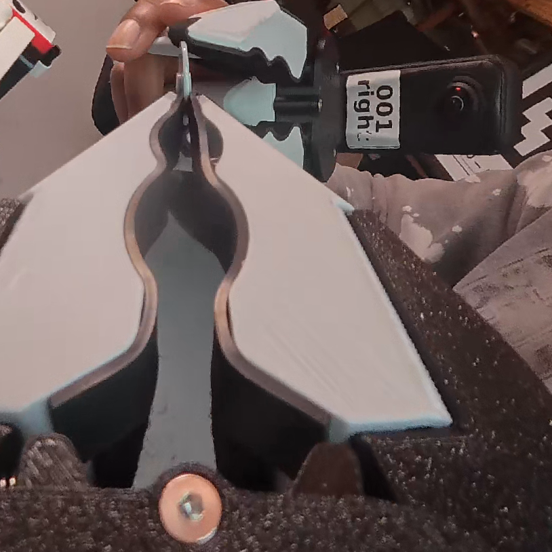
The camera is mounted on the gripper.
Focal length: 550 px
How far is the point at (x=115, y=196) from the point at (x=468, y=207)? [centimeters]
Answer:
That's roughly 39.8 cm.
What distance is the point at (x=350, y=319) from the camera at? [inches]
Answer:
That's 3.2 in.
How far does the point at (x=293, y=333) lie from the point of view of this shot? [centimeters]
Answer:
Roughly 7.8 cm from the viewpoint.
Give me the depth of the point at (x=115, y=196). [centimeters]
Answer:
Maybe 9.3 cm.
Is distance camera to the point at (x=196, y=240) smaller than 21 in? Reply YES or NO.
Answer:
YES
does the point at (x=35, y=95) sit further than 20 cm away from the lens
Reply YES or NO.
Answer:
YES
